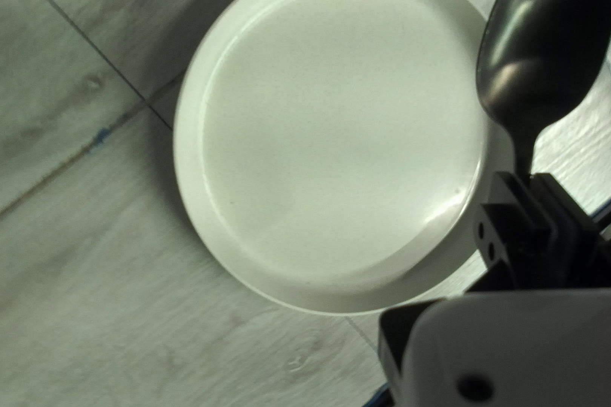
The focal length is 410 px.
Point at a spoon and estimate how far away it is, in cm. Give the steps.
Pixel: (543, 60)
Edge pixels: (476, 63), (588, 92)
Apparent span = √((588 − 476)² + (92 − 63)²) = 116 px
Physical span ≈ 4.0 cm
Distance = focal length × physical span / apparent span = 410 × 4.0 / 116 = 14.1 cm
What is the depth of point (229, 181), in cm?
27.8
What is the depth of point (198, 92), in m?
0.253
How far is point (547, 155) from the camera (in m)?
0.345
